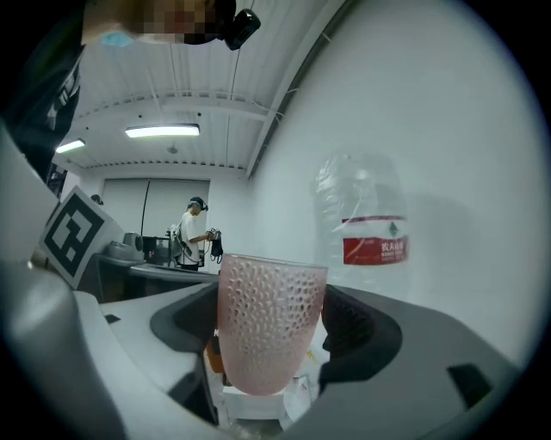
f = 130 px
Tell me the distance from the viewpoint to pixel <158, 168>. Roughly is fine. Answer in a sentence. Pixel <158, 168> sits about 2.4 metres away.
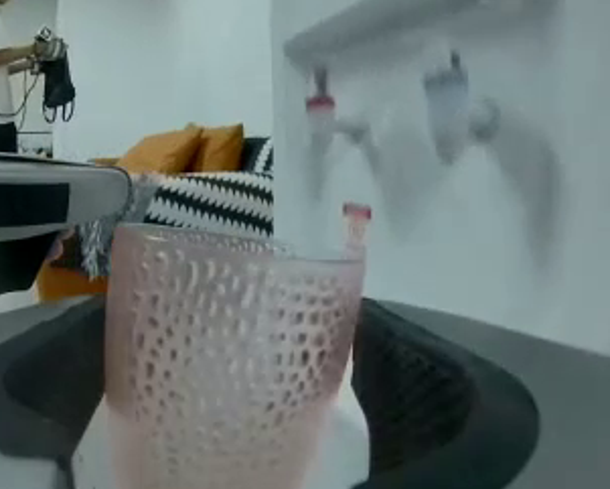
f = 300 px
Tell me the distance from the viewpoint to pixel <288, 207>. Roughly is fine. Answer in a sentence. Pixel <288, 207> sits about 0.3 metres away.
